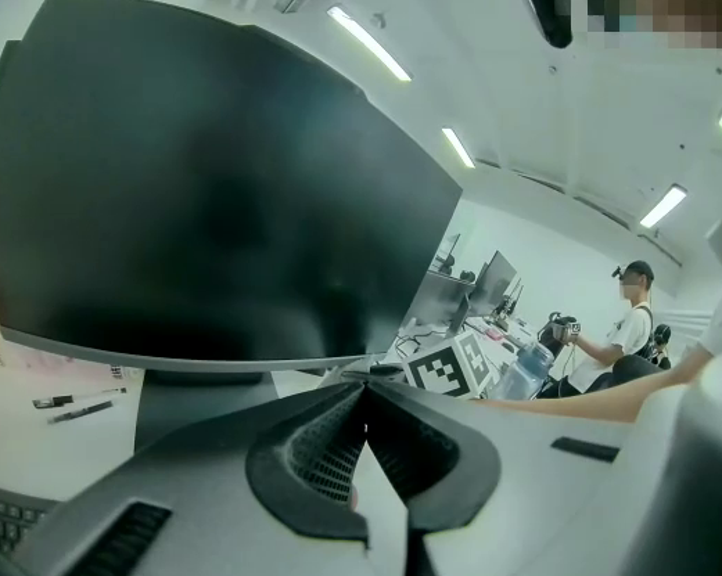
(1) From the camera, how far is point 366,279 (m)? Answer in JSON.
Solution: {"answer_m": 0.26}
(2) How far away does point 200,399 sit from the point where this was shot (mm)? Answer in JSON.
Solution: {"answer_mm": 248}
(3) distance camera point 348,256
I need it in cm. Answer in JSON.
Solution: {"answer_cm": 23}
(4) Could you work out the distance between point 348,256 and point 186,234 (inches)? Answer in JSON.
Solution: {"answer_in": 6}
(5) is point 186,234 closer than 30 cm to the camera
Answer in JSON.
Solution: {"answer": true}
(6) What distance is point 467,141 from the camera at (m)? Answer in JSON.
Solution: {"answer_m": 3.56}
